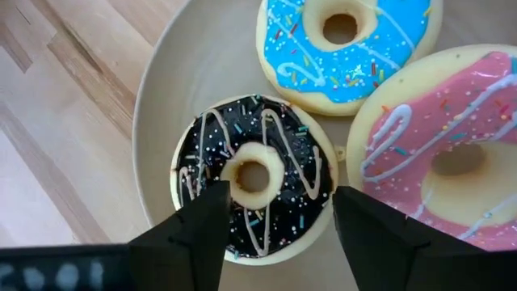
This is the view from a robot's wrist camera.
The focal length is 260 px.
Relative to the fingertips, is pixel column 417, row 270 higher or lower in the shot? lower
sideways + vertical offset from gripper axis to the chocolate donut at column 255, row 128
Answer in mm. left: 13 millimeters, then up: 23 millimeters
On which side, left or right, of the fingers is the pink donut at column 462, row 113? right
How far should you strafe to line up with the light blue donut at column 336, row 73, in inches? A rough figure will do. right: 1 inch
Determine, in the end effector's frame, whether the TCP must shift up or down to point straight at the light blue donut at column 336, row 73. up
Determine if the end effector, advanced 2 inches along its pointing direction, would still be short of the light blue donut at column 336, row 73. nope
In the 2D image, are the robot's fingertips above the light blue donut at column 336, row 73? nope
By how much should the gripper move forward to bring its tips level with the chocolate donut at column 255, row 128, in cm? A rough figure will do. 2 centimeters
